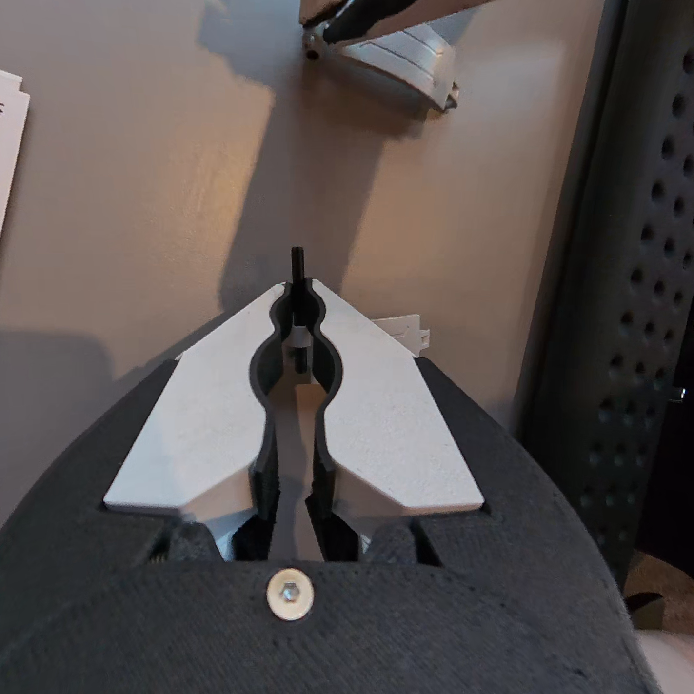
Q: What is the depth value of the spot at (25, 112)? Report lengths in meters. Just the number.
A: 0.11
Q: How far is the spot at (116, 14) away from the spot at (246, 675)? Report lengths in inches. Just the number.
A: 7
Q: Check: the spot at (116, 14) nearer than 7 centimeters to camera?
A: no
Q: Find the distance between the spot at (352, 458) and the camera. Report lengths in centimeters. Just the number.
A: 7
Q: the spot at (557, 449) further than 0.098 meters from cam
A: yes
